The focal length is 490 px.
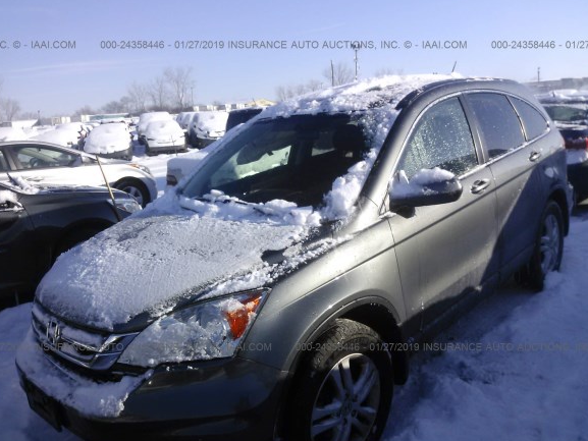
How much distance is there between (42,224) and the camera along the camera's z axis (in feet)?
14.6

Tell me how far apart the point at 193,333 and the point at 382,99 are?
6.26 feet

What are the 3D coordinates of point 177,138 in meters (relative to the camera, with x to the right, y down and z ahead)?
(-5.14, -3.65, 21.49)

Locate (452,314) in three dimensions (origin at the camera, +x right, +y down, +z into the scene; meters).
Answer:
(0.98, 0.58, 3.02)

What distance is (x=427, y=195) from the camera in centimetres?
247

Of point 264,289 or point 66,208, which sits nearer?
point 264,289

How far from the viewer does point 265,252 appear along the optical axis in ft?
7.32

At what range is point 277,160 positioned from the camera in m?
3.35

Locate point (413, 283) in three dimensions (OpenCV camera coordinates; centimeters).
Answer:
(65, 34, 265)

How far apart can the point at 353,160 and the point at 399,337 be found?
1.00m

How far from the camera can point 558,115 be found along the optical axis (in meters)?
7.53

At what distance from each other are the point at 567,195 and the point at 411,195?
107 inches

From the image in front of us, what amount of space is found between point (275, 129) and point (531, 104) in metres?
2.38

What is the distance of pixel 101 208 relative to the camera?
193 inches

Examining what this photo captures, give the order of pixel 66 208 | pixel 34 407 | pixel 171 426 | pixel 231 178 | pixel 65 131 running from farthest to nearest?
pixel 65 131 > pixel 66 208 > pixel 231 178 > pixel 34 407 > pixel 171 426

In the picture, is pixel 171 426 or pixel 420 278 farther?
pixel 420 278

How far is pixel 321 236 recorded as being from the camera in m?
2.30

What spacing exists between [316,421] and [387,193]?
1.18 m

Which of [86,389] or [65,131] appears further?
[65,131]

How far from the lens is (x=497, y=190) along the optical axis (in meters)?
3.35

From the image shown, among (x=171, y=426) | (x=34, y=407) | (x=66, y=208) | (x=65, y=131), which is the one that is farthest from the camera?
(x=65, y=131)

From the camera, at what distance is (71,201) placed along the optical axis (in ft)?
15.6

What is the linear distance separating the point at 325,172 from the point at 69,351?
5.27ft
